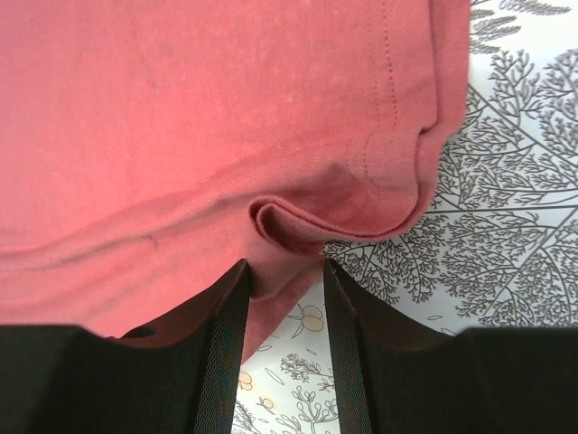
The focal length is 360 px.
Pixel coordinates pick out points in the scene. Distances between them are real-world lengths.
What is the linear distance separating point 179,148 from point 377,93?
95 mm

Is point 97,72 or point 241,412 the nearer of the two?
point 97,72

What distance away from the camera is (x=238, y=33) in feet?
0.458

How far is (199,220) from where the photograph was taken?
0.560 feet

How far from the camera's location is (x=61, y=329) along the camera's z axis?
34 millimetres

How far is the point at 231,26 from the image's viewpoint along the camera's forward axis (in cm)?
14.0

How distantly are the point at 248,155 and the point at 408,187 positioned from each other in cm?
7.0

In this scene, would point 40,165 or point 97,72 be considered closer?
point 97,72

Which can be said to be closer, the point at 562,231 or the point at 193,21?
the point at 562,231

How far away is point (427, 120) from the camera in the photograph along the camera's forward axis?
121 millimetres

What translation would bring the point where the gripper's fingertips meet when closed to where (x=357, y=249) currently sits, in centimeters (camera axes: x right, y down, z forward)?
(3.0, -0.7, 0.3)

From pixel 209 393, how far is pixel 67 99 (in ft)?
0.602

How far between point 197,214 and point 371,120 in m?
0.088

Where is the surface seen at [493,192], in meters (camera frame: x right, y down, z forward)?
(0.072, -0.010, 0.124)

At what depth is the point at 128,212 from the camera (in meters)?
0.193

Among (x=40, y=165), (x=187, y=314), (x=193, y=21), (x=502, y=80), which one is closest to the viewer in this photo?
(x=187, y=314)

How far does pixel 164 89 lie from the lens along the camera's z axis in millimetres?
161

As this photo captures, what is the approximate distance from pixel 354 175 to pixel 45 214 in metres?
0.208

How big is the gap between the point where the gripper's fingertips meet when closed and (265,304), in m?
0.030

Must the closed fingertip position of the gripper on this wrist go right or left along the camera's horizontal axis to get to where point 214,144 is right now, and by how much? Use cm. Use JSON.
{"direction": "left", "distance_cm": 3.2}

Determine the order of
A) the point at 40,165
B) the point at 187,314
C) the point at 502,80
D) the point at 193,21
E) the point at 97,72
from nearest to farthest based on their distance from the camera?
the point at 187,314
the point at 502,80
the point at 193,21
the point at 97,72
the point at 40,165

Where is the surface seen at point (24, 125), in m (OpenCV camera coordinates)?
(-0.157, -0.057, 0.208)

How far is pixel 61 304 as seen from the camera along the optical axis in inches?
9.83

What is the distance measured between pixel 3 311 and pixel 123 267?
0.170m

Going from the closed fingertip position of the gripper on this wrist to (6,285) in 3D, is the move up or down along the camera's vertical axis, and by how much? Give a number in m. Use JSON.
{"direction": "down", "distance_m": 0.031}

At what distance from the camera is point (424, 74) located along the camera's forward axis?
4.67 inches

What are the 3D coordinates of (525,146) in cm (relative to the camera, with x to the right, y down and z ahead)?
(7.8, -2.5, 11.6)
